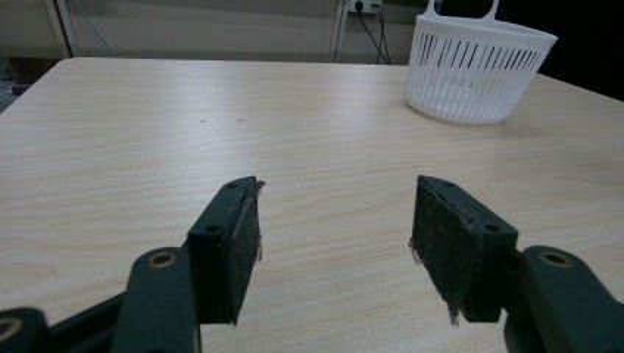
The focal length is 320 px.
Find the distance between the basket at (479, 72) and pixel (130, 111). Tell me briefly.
My estimate is 0.337 m.

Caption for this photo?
White basket on a wooden table

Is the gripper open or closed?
Open

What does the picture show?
Two black gripper fingers reach over a light wood-grain table with a white slotted plastic basket near the back right.

